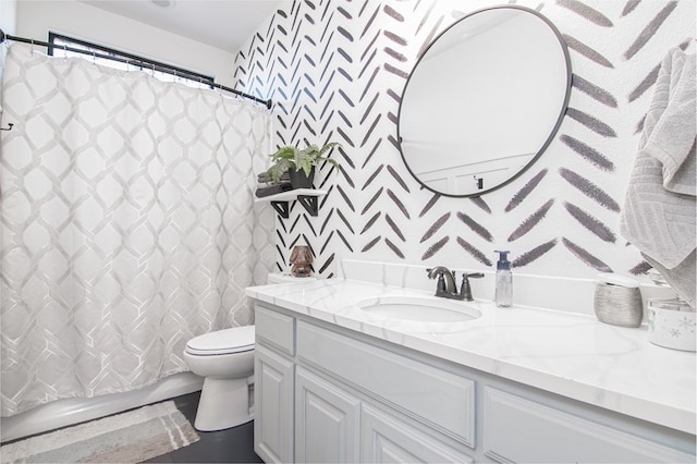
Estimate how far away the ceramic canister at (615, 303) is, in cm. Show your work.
Edges: (618, 274), (618, 326)
True size ≈ 13.5 cm
Size in pixels = 326 - 274 = 52 px
Focal length ≈ 320 px
Distance = focal length × true size / size in pixels = 320 × 13.5 / 52 = 83.1 cm
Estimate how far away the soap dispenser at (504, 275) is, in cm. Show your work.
Edges: (503, 250), (503, 307)
True size ≈ 19.1 cm
Size in pixels = 307 - 250 = 57 px
Distance = focal length × true size / size in pixels = 320 × 19.1 / 57 = 107.2 cm
